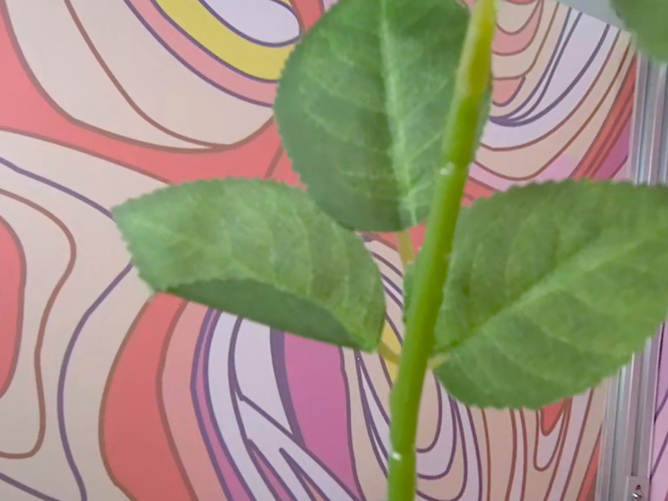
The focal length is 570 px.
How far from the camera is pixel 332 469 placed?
486mm

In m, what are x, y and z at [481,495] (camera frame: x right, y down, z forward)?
(0.142, 0.219, 0.516)

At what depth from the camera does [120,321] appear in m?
0.46

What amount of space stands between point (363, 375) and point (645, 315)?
43.0 centimetres

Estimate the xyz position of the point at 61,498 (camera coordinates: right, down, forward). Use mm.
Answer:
(-197, 172, 438)

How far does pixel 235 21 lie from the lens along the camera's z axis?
0.51 m

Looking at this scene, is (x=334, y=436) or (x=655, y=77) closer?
(x=334, y=436)

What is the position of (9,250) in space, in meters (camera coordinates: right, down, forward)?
(-0.229, 0.003, 0.450)

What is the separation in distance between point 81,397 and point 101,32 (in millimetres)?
259

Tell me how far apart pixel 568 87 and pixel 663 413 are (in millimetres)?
326

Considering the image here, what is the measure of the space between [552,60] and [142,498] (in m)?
0.53

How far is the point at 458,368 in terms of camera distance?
0.09 m

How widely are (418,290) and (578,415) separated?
544mm

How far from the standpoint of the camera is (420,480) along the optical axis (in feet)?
1.65

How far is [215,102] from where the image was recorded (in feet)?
1.63

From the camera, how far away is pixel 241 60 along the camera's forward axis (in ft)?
1.66

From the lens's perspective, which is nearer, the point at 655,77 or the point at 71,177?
the point at 71,177

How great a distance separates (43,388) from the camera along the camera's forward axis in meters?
0.45

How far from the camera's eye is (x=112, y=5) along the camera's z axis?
486 mm

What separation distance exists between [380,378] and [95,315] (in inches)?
9.15
